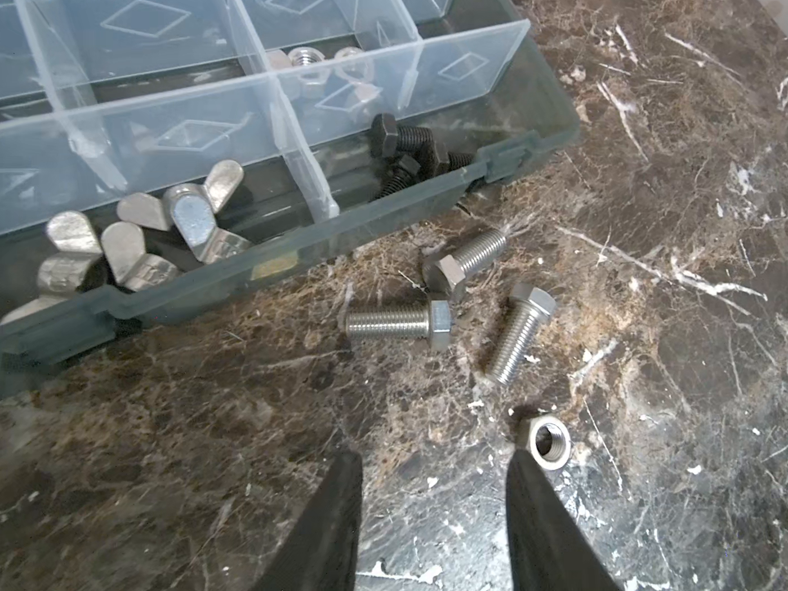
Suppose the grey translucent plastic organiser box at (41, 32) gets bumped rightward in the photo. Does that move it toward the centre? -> yes
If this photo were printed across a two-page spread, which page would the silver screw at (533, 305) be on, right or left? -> right
